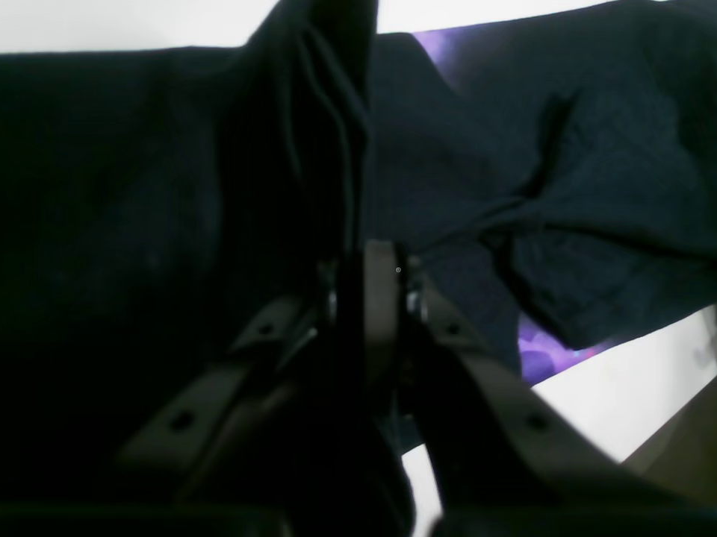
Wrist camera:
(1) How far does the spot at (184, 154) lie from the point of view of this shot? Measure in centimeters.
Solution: 13.3 centimeters
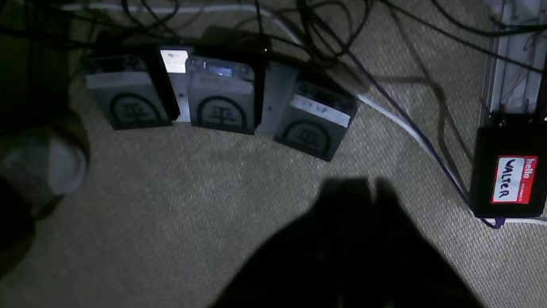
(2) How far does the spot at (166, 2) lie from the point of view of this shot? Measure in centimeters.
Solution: 61.0 centimeters
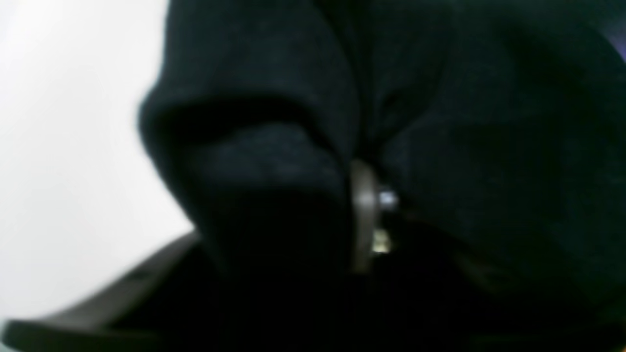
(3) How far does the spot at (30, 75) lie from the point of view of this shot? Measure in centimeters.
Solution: 12.5 centimeters
